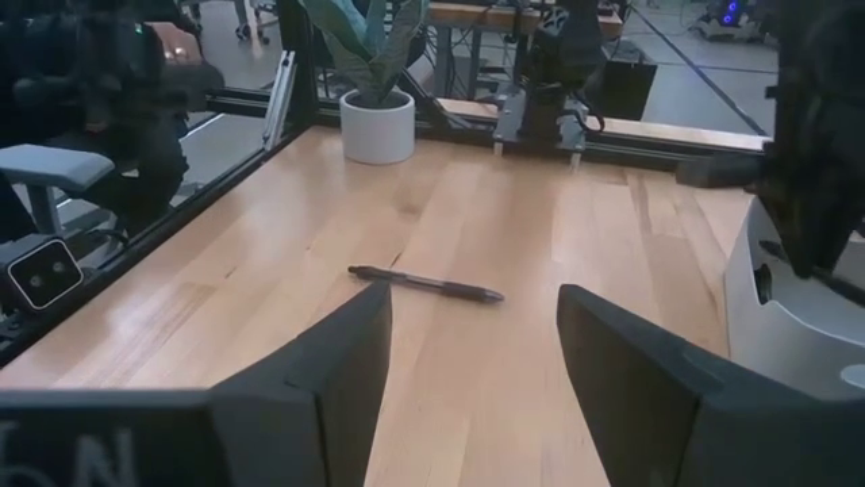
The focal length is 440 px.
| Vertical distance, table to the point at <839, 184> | 126 millimeters. |
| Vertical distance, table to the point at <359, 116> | 63 millimeters. |
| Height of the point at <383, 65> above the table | 123 millimeters. |
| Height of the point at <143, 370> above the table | 0 millimeters. |
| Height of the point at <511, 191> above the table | 0 millimeters. |
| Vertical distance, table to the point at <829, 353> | 67 millimeters. |
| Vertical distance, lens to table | 261 millimeters. |
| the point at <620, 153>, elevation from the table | 15 millimeters. |
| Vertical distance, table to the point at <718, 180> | 123 millimeters. |
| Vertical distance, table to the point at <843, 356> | 68 millimeters. |
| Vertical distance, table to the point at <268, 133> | 18 millimeters. |
